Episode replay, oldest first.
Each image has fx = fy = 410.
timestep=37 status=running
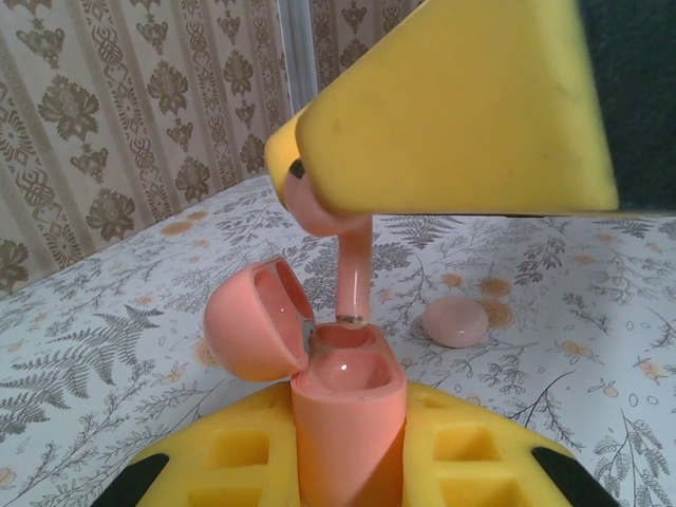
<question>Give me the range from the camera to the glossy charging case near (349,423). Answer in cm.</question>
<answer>6.5</answer>
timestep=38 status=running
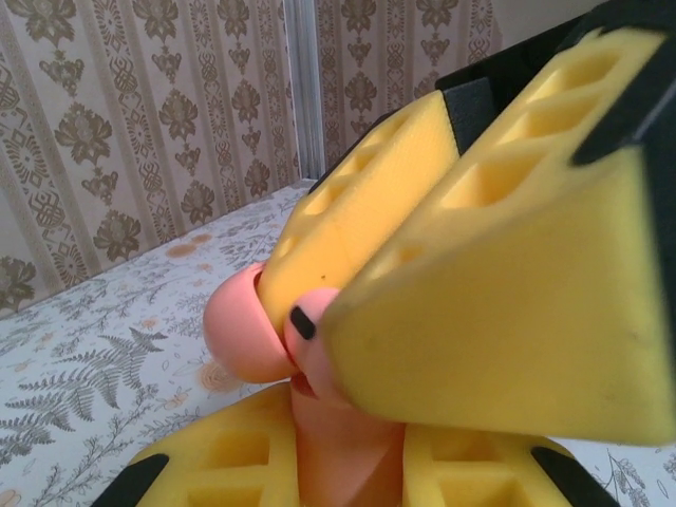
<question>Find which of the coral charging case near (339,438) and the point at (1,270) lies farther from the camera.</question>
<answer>point at (1,270)</answer>
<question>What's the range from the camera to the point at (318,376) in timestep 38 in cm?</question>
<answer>6.2</answer>
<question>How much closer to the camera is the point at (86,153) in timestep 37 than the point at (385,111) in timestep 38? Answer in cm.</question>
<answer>24.6</answer>
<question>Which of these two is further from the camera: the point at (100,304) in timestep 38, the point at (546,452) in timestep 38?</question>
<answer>point at (100,304) in timestep 38</answer>
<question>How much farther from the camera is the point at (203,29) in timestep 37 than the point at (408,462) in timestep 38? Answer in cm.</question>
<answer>55.3</answer>
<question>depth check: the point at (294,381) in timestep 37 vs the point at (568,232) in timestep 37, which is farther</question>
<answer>point at (568,232) in timestep 37</answer>
